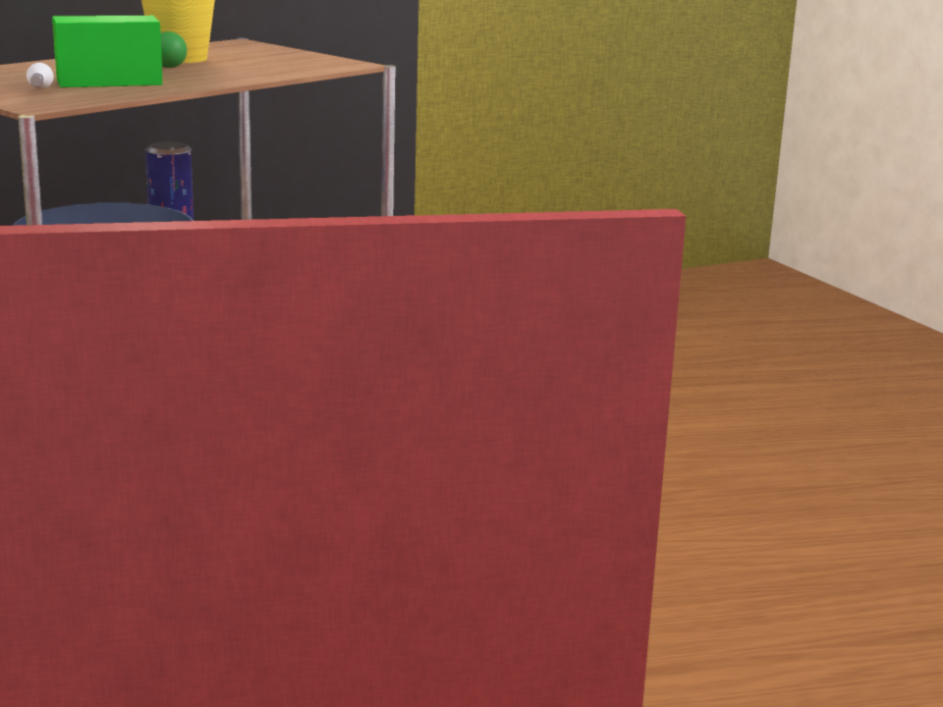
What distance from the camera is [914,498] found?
3.222 meters

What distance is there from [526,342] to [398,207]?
1.058 metres

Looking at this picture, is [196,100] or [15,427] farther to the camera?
[196,100]

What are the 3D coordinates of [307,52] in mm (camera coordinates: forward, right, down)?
(1733, -198, -365)

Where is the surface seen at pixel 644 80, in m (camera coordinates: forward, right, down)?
(4.520, 0.548, -0.865)

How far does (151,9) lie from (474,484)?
81.4 centimetres

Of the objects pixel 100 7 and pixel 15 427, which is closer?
pixel 15 427

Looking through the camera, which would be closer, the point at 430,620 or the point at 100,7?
the point at 430,620

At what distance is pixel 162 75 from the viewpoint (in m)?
1.552

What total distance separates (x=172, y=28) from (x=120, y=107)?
0.810 feet

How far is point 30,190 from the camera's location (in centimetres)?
134.0

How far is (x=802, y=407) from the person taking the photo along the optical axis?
3712mm

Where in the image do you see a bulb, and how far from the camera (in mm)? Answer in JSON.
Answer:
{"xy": [39, 76], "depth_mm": 1423}

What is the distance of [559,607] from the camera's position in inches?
43.93

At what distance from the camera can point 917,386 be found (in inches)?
152.71

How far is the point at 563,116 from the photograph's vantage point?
4427 millimetres

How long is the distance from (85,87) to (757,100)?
141.53 inches

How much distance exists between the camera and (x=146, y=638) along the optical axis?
41.21 inches
